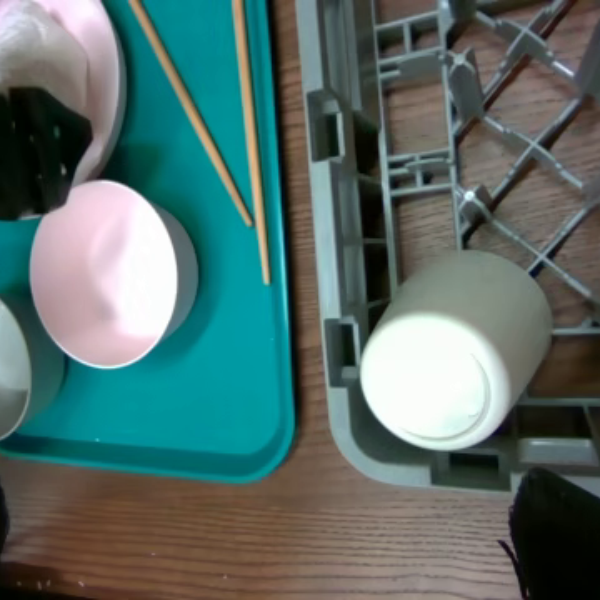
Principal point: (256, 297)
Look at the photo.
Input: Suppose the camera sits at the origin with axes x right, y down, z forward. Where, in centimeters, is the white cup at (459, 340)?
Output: (7.3, 1.5, 19.4)
